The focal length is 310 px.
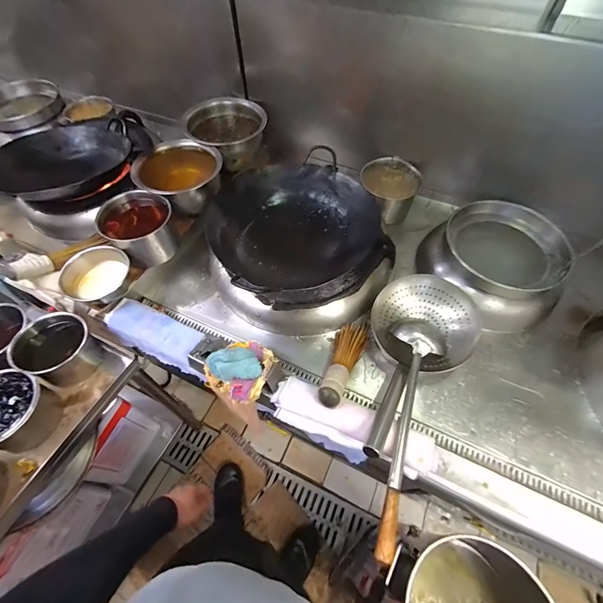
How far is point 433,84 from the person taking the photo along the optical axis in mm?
1048

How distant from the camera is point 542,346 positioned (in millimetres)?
871

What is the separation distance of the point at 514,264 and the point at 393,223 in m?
0.373

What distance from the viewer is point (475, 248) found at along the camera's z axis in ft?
3.130

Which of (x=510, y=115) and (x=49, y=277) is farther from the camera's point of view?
(x=510, y=115)

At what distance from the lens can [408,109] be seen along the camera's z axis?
44.58 inches

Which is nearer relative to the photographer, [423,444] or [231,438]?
[423,444]

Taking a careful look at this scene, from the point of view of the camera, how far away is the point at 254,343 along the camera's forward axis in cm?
75.3

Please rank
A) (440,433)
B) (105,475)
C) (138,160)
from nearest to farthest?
(440,433), (138,160), (105,475)

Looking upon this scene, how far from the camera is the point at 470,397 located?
2.514 ft

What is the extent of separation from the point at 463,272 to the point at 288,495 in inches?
43.21

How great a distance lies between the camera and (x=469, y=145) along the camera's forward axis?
1.074 metres

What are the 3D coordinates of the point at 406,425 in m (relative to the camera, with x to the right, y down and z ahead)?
(0.210, 0.248, 0.613)

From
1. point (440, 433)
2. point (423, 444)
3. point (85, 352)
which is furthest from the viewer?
point (85, 352)

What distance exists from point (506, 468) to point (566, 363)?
0.352 metres

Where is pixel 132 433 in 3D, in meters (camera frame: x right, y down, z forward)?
(-0.622, 0.486, 1.120)

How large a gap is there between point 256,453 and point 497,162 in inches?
57.10

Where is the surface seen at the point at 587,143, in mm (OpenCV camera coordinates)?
(795, -440, 861)

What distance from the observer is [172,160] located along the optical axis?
0.972 m

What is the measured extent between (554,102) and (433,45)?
40.9 cm

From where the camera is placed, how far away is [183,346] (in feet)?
2.512

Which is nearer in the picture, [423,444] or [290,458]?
[423,444]

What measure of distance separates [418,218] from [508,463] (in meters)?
0.750
